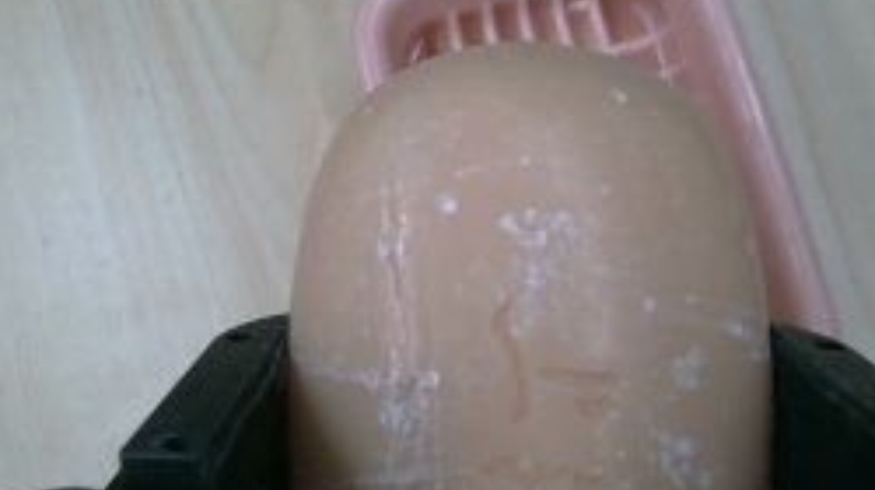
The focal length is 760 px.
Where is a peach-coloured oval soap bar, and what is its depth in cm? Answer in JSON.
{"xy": [533, 404], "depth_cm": 7.3}
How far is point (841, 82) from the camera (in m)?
0.200
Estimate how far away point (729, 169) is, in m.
0.087
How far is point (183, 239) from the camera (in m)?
0.198
